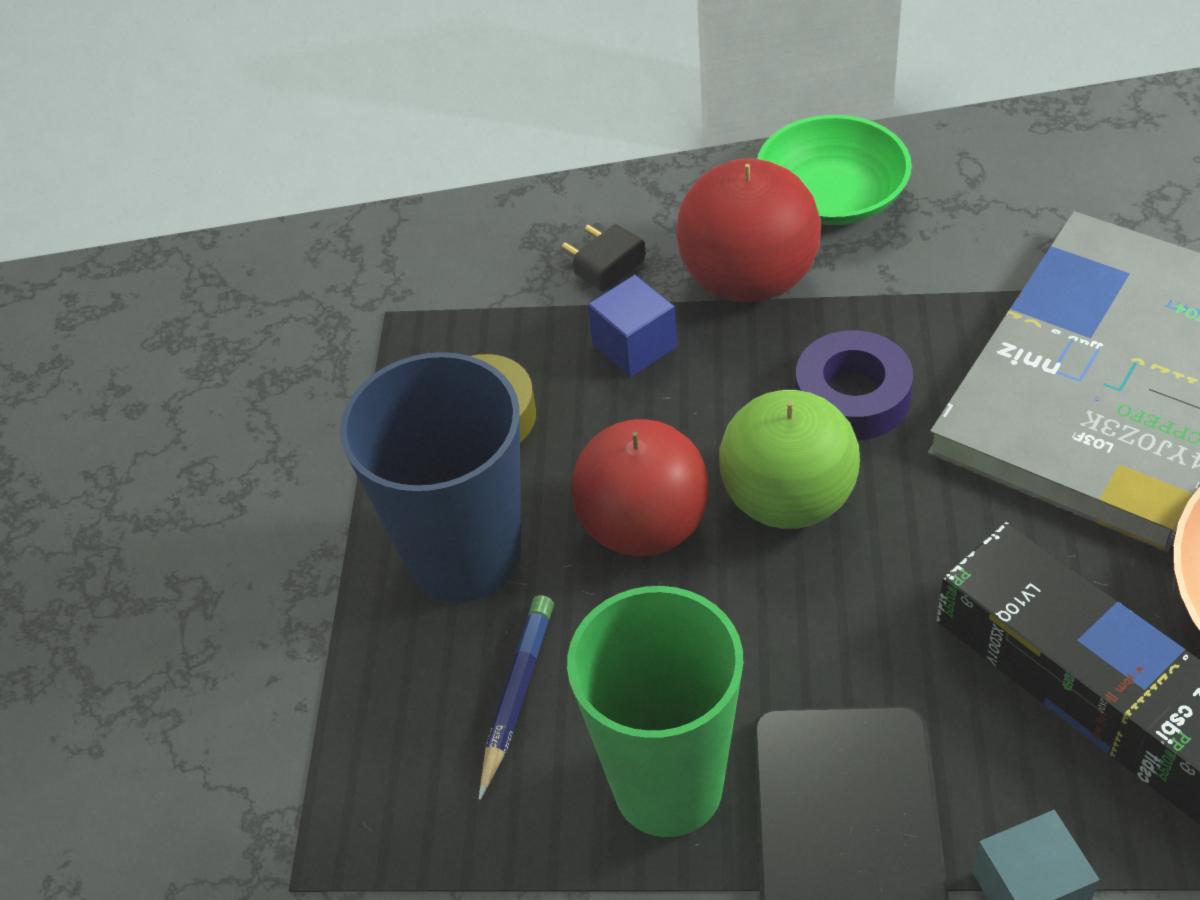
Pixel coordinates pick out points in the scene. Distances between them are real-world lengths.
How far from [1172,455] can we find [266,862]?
46.7cm

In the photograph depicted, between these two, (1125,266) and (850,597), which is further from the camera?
(1125,266)

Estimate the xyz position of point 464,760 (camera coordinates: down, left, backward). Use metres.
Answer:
(0.141, 0.061, -0.712)

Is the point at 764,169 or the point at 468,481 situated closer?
the point at 468,481

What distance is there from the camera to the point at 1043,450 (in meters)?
0.773

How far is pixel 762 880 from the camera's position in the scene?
656 millimetres

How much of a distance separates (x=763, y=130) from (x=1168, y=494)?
5.429ft

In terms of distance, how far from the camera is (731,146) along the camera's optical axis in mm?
965

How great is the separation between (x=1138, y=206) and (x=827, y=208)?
6.97 inches

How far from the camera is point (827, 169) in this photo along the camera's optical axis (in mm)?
938

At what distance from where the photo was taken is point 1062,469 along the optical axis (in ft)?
2.509

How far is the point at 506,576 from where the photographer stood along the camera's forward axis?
0.767 metres

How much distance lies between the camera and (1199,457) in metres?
0.763

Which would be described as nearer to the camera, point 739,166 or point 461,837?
point 461,837

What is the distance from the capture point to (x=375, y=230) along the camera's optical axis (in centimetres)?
94.3

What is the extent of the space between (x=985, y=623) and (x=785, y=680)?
0.308 feet

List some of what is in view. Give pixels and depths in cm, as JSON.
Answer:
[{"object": "bowl", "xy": [842, 164], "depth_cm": 94.0}, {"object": "charger", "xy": [607, 256], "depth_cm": 88.8}]

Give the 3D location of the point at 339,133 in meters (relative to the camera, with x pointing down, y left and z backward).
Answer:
(-0.494, 0.406, -2.452)
